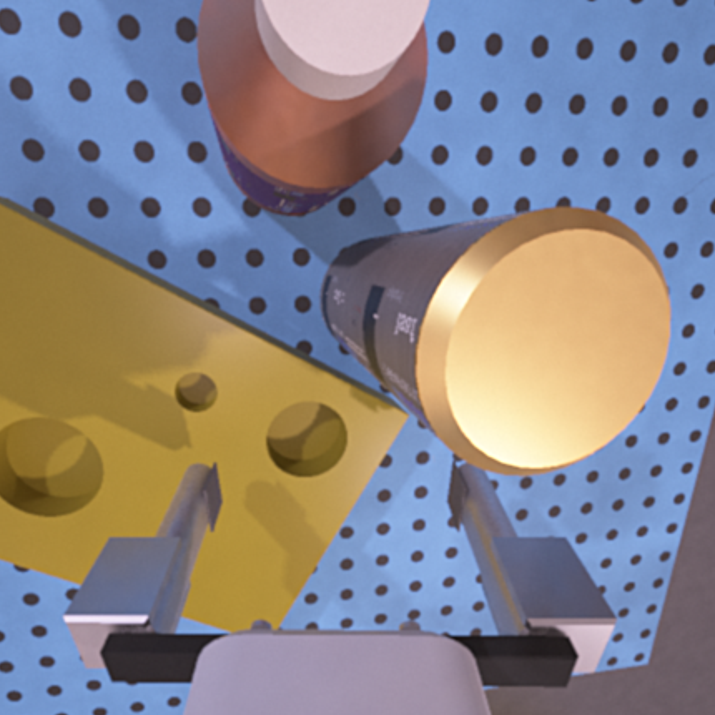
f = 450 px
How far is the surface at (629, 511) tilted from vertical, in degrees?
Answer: 90
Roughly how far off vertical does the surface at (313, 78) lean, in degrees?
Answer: 0
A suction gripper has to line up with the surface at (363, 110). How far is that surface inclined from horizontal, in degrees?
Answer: 57
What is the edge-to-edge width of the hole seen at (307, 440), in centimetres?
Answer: 4
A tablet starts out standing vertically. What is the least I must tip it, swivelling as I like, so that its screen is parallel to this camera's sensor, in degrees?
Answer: 72
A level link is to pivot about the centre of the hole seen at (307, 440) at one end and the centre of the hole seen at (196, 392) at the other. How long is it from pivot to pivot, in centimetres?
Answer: 5
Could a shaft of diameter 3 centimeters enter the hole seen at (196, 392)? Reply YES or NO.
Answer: NO
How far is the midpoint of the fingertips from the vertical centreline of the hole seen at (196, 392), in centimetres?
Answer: 6
